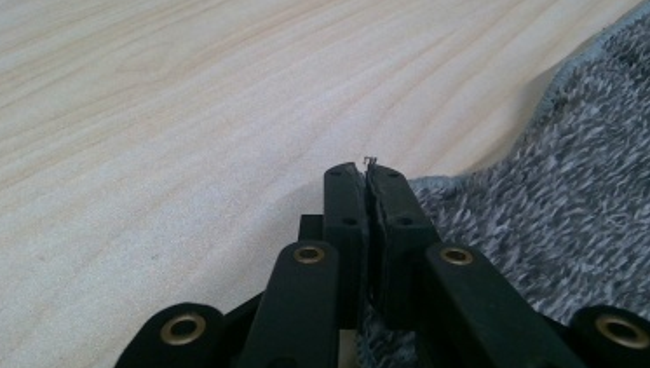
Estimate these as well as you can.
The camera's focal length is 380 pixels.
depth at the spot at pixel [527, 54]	15.0 cm
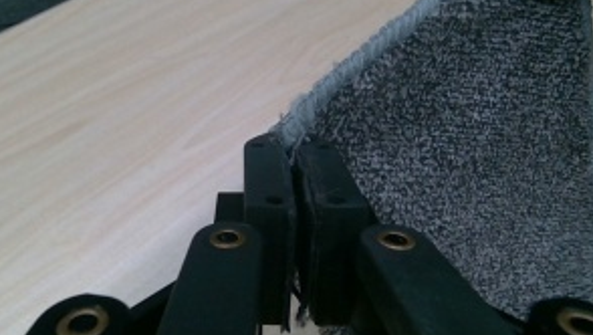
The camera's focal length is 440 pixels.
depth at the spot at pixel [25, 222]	21.4 cm
